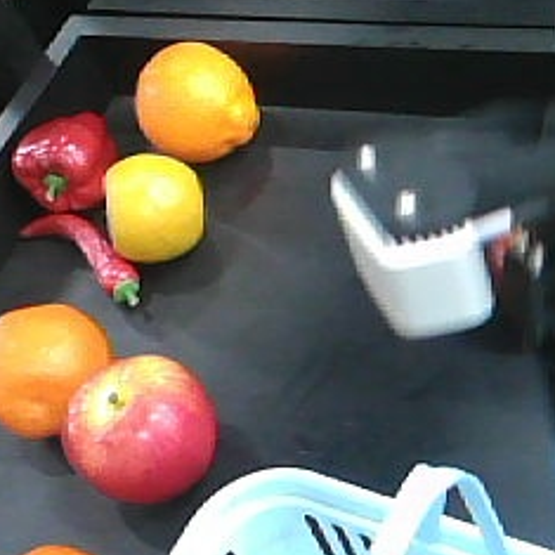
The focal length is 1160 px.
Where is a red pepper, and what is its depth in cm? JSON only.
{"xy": [60, 161], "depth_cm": 93.4}
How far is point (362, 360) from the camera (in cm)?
80.6
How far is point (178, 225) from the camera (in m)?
0.871
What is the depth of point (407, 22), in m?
0.888
